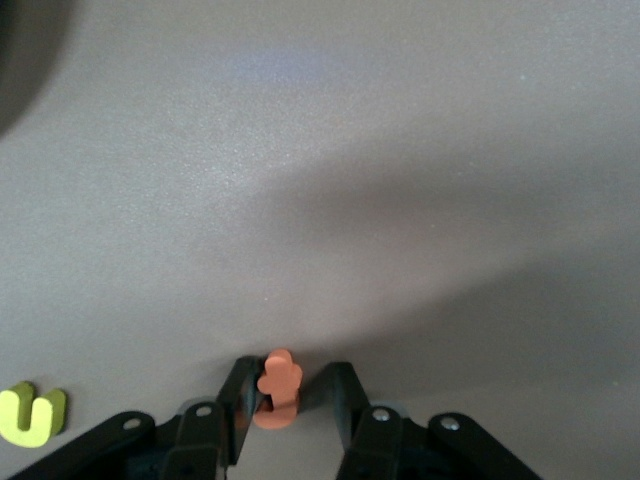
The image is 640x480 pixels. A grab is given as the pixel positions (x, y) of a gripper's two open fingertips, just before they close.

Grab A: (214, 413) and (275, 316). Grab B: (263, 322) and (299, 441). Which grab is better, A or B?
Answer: B

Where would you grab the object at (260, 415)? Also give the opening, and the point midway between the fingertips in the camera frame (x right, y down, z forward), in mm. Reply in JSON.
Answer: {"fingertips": [[230, 386], [329, 380]], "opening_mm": 41, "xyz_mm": [-17, 57, 154]}

